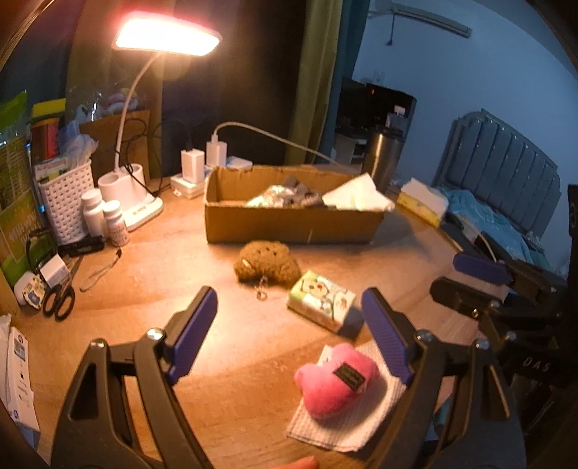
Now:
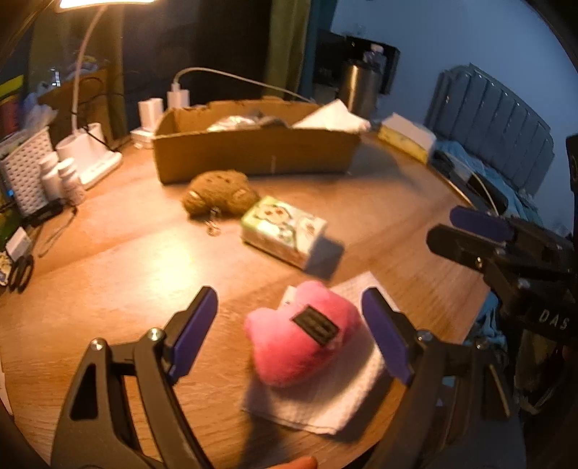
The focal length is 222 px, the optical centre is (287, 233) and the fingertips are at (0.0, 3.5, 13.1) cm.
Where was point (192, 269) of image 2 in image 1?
[245, 328]
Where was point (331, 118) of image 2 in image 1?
[359, 192]
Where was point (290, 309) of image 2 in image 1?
[331, 365]
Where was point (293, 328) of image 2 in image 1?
[334, 378]
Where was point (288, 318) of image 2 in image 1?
[330, 371]
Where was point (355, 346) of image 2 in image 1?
[375, 390]
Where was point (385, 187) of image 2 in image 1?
[401, 256]
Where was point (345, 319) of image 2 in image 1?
[369, 372]
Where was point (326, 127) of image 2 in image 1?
[357, 206]
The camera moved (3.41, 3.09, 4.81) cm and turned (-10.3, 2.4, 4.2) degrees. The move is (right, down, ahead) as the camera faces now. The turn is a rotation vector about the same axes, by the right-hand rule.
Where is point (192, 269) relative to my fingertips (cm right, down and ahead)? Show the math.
In image 1: (245, 328)
Lens distortion: too large to triangulate
Estimated depth ≈ 17.1 cm
Right of the camera ≈ -7.9 cm
Down from the camera ≈ 3.0 cm
From the fingertips = (right, down, depth) − fingertips = (-7.9, 3.0, 17.1) − (0.0, 3.5, 13.1) = (-7.9, -0.5, 4.0) cm
If I closed now, would that point be between the fingertips? no
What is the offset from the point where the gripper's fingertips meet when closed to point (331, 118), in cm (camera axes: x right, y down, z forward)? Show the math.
In image 1: (359, 192)
Lens distortion: too large to triangulate
Estimated depth ≈ 28.9 cm
Right of the camera ≈ 6.4 cm
Down from the camera ≈ -16.7 cm
From the fingertips = (right, down, depth) − fingertips = (6.4, -16.7, 28.9) − (0.0, 3.5, 13.1) = (6.4, -20.2, 15.8) cm
If I closed now, would that point be between the fingertips? no
